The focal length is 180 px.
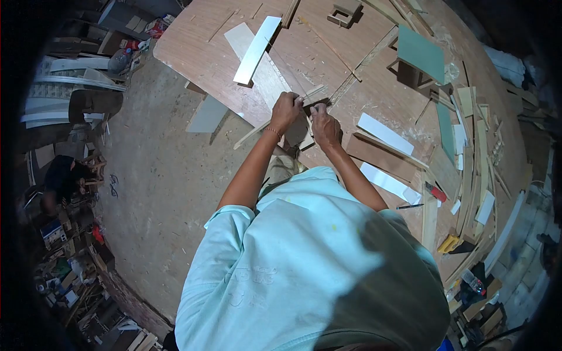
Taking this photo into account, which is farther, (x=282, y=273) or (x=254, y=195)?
(x=254, y=195)

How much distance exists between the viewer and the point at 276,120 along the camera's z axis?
38.7 centimetres

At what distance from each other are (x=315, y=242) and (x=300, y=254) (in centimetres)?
2.7

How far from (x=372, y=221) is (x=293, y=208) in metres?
0.13

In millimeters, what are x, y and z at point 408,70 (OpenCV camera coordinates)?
(390, -369, 419)

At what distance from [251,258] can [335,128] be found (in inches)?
13.98

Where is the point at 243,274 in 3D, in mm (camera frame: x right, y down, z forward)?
(-55, 109, 187)

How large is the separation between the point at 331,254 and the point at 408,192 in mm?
457

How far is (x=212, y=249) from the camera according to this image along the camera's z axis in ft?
0.73

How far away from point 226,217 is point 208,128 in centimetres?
127.1

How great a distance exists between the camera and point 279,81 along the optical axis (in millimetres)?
452

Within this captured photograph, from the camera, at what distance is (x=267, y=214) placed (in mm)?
273

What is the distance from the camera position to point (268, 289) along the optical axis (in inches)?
7.02

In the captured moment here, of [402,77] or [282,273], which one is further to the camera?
[402,77]

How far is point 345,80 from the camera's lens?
17.96 inches

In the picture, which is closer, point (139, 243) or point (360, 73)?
point (360, 73)

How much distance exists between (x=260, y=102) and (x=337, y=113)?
0.23m

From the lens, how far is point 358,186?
387 mm

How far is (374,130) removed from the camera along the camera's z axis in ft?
1.52

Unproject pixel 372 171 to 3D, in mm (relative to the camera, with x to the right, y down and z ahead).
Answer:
(246, -30, 503)

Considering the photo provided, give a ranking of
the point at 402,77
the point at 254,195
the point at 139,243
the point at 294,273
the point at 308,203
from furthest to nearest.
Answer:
1. the point at 139,243
2. the point at 402,77
3. the point at 254,195
4. the point at 308,203
5. the point at 294,273

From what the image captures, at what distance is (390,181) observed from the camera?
0.50 meters

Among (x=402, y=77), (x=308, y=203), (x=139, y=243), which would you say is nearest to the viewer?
(x=308, y=203)
